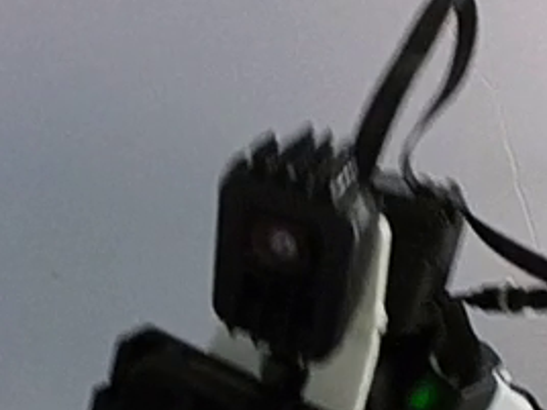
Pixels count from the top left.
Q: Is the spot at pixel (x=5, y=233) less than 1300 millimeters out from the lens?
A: Yes.
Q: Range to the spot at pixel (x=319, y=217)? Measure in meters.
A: 0.155 meters.
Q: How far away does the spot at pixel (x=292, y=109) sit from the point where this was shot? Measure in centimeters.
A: 64.2 centimeters.
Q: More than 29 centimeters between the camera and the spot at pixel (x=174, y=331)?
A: Yes.
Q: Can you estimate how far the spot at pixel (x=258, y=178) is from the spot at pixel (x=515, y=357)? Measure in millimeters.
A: 592 millimeters.
